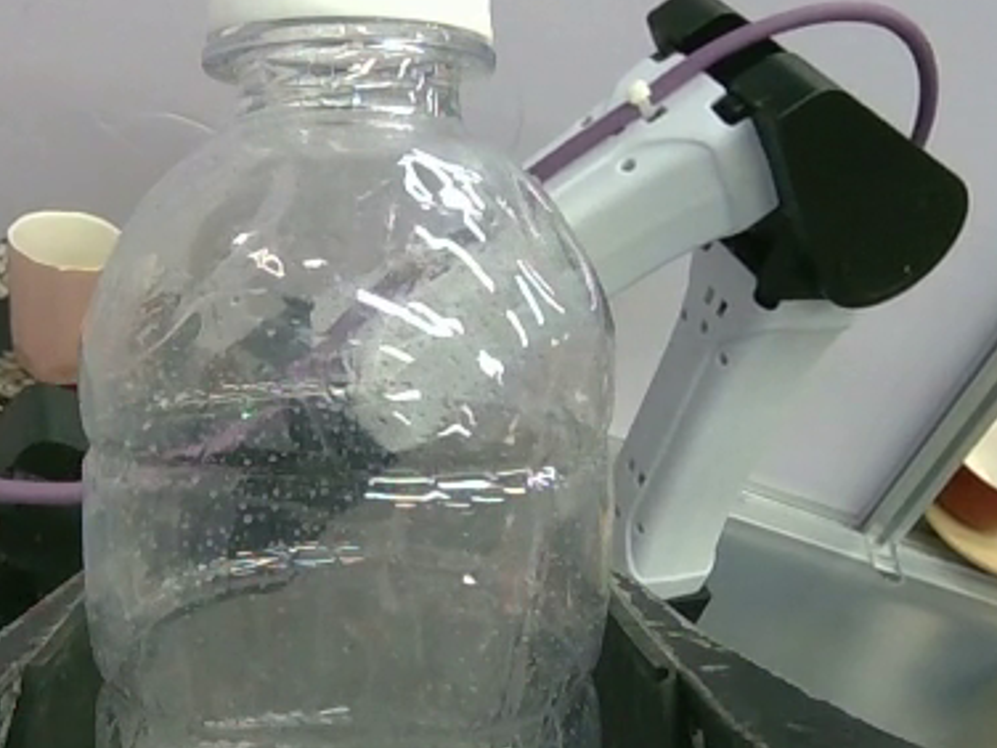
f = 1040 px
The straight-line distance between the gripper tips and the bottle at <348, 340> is 6.5 cm.
